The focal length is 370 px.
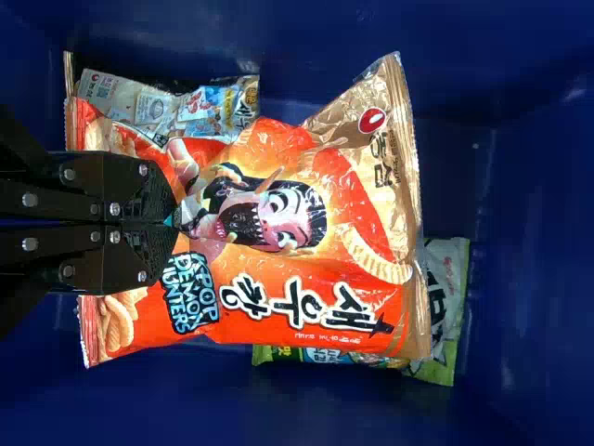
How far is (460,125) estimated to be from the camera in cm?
24.6

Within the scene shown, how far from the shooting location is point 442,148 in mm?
245

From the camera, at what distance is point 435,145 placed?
0.24m

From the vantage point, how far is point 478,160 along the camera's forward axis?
0.803ft
